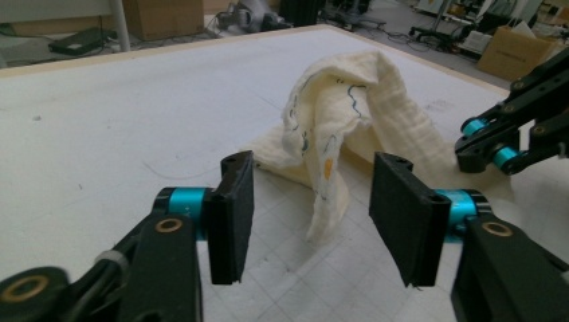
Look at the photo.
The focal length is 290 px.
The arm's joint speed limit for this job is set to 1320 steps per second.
Question: Does the spot at pixel x=431, y=74 sit beyond the 20 centimetres mark from the camera? Return JSON.
Answer: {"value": true}

Question: Give me the depth of the cloth seen at x=356, y=114. (Unit: centimeters) Return JSON.
Answer: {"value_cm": 16.6}

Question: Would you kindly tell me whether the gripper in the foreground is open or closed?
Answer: It is open.

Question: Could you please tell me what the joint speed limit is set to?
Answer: 1320 steps per second

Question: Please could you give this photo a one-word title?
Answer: Handover

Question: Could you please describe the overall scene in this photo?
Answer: A pale cream cloth with small coloured markings is bunched up on a white tabletop, with black gripper fingers in the foreground. Another black gripper with blue-green parts reaches in from the right and appears to be holding part of the cloth. Cardboard boxes and other clutter sit on the floor in the background.

Question: What is the depth value of the spot at pixel x=40, y=205 in centimeters? Return JSON.
Answer: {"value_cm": 17.4}

Question: Distance of the spot at pixel x=40, y=205 relative to the cloth seen at x=356, y=114 in centimeters? Return JSON.
Answer: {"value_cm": 19.6}

